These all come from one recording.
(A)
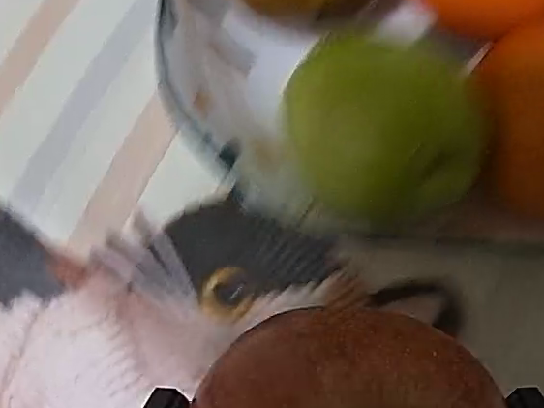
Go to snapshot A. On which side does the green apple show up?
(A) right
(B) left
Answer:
(A) right
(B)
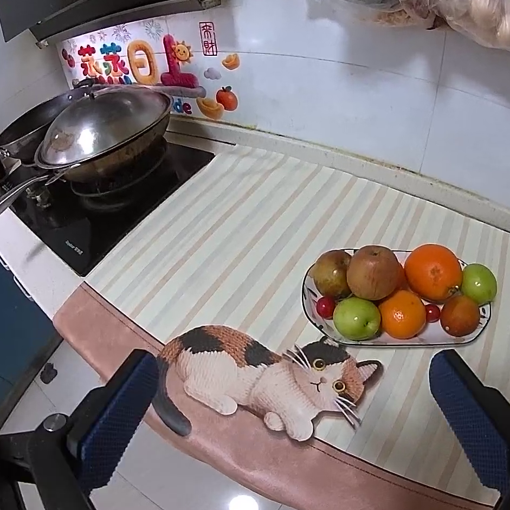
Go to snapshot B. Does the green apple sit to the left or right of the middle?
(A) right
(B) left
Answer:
(A) right
